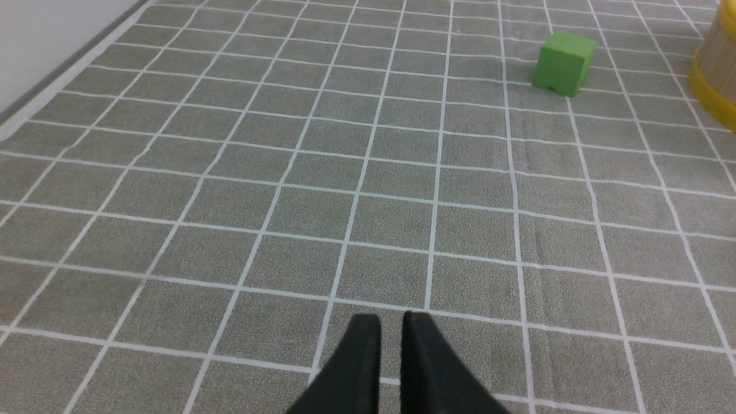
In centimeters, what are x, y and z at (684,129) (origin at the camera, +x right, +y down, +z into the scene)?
(23.3, -6.3, 38.9)

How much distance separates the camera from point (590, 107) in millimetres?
409

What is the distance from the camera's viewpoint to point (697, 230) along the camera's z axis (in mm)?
309

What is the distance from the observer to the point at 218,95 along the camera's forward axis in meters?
0.408

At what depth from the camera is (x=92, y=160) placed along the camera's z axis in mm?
344

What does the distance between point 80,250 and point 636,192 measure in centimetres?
33.4

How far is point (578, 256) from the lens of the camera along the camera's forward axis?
291mm

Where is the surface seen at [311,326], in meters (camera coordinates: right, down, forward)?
(-0.029, 0.055, 0.253)

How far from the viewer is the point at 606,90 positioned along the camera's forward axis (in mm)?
429

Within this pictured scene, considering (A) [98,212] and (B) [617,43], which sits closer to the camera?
(A) [98,212]

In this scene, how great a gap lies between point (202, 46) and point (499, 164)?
291 mm

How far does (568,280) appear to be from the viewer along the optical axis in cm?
27.8

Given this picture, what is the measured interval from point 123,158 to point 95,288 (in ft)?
0.365

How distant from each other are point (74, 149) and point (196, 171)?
0.292 feet

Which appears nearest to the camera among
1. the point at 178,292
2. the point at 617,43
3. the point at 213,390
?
the point at 213,390

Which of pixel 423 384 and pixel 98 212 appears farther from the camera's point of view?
pixel 98 212

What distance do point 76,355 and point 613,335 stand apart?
0.253 metres

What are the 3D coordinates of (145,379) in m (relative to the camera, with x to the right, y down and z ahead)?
(-0.100, 0.073, 0.231)

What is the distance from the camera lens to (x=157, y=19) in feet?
1.663

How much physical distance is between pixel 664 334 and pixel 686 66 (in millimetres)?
313

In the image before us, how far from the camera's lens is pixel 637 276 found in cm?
28.1

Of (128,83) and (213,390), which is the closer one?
(213,390)

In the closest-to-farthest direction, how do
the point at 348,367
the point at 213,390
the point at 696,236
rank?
the point at 348,367 → the point at 213,390 → the point at 696,236
